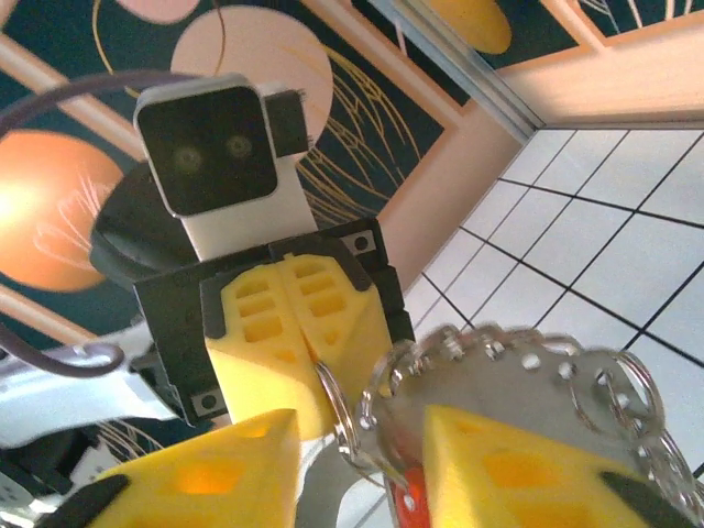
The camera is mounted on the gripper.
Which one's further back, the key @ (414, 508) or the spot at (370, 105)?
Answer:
The spot at (370, 105)
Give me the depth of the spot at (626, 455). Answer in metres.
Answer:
0.101 m
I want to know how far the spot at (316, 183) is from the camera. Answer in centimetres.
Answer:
74.3 cm
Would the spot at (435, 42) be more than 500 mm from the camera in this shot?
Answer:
Yes
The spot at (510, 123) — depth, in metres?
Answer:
0.739 m
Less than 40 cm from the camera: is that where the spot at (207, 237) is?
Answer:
Yes
